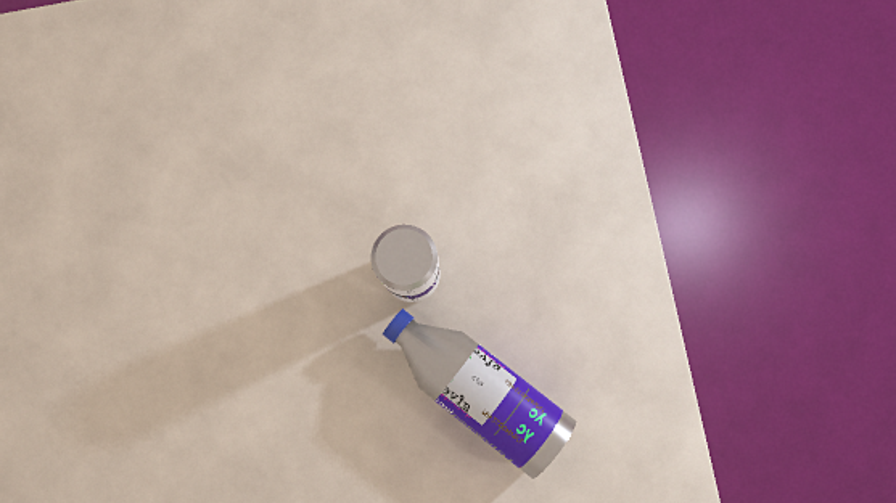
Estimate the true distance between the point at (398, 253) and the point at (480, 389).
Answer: 14.5 centimetres
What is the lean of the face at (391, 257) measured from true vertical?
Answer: 90 deg
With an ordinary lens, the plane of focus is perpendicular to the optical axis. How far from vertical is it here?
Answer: 82 deg
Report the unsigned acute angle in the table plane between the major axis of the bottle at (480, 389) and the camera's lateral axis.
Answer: 38 deg
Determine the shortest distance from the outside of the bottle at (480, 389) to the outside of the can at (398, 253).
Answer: 0.9 centimetres
